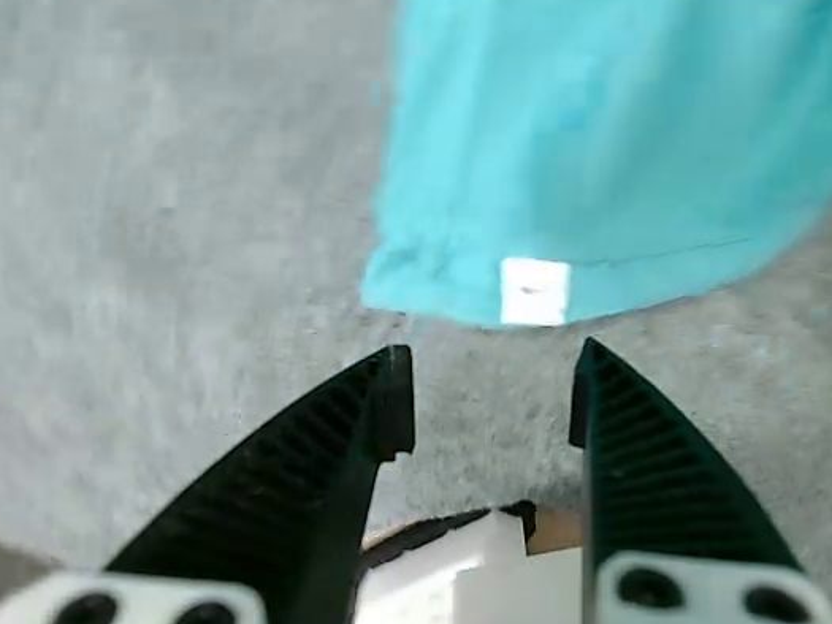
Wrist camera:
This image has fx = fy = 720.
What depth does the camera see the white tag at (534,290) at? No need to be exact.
It's 0.19 m away.
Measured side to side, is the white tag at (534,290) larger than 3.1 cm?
no
